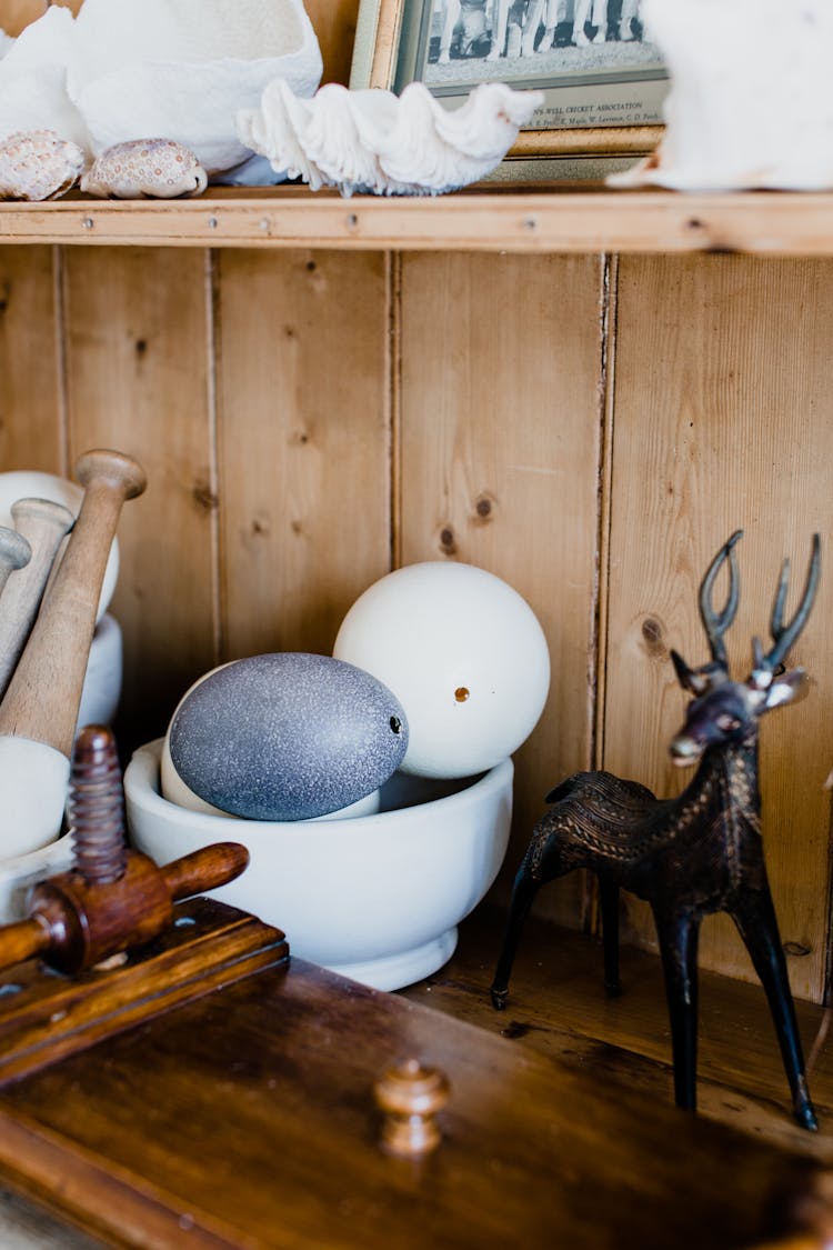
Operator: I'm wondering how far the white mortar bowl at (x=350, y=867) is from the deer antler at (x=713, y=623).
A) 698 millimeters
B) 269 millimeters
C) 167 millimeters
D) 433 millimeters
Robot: B
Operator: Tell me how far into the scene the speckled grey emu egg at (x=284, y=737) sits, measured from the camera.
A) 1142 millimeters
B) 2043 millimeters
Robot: A
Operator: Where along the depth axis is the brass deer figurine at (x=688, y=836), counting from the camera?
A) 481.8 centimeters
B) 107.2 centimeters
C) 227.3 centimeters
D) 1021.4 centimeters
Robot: B
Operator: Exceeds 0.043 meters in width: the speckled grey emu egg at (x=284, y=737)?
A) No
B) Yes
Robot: B
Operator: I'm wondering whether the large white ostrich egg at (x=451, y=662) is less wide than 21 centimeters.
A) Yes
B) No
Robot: A
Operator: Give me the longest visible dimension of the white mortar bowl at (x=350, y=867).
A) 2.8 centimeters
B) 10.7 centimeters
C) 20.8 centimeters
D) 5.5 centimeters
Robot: C
